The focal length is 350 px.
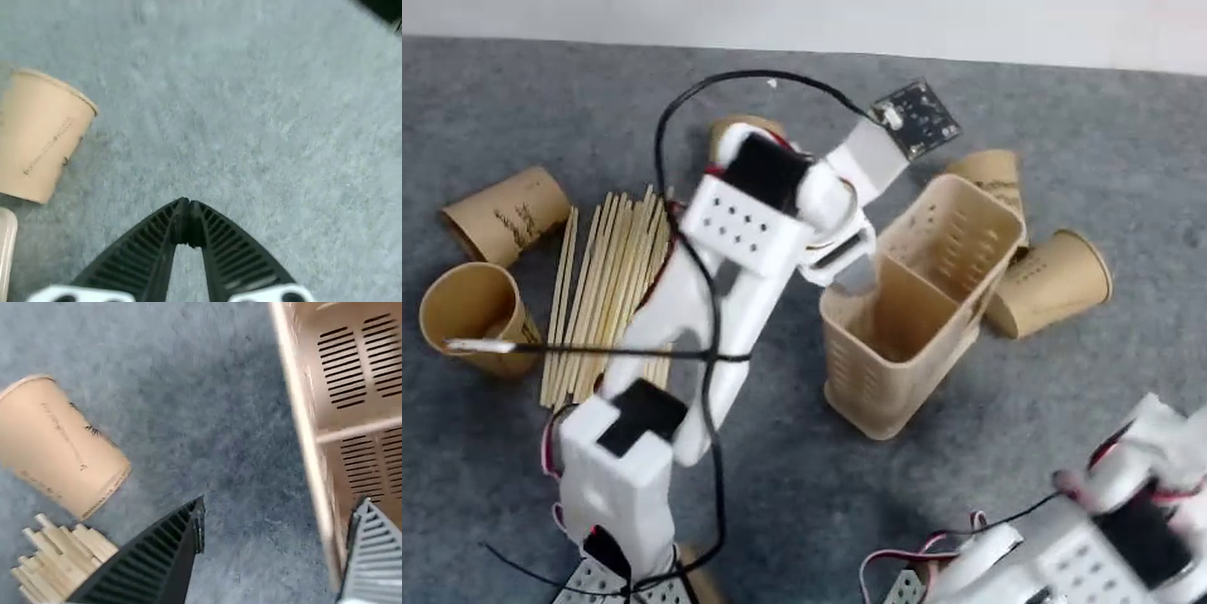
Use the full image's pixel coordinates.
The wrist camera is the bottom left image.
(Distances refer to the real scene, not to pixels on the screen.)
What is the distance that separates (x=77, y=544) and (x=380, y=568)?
0.852ft

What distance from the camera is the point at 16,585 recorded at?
1.039ft

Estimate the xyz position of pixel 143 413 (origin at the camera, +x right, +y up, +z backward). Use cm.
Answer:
(-4.5, 3.1, -27.7)

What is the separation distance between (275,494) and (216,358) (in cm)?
11.0

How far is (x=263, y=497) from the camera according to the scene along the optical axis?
0.842 feet

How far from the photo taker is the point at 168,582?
95mm

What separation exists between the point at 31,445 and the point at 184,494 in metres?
0.110

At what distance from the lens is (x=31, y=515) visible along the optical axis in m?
0.309

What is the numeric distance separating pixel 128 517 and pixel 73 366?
13.0cm

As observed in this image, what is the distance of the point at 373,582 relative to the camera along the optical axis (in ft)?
0.267

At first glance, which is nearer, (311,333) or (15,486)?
(311,333)

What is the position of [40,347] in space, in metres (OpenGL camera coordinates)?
(-0.132, 0.087, -0.296)

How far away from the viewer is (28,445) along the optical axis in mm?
229

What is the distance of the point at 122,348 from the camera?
27.9 centimetres

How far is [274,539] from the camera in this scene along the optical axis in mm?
256

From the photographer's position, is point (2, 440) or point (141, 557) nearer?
point (141, 557)
